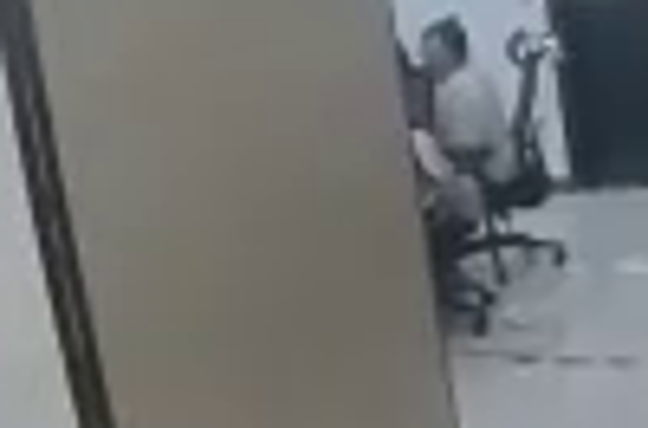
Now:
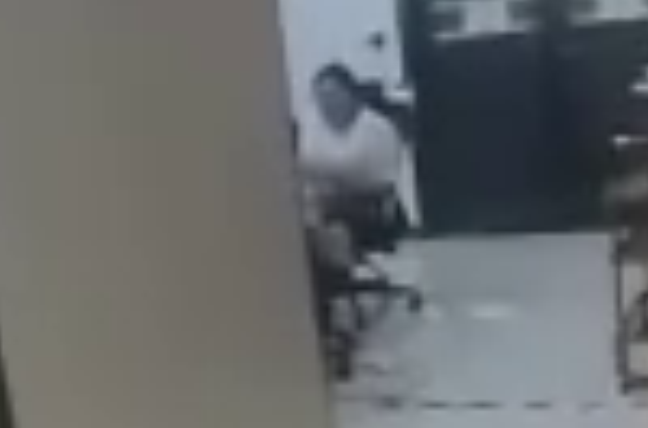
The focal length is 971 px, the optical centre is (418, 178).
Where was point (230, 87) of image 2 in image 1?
[326, 38]
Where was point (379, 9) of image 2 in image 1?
out of view
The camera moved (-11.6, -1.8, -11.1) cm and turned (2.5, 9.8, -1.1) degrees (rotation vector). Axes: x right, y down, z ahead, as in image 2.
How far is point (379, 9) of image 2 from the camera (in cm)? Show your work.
Match in image 1: out of view, so can't triangulate
Depth ≈ 569.6 cm
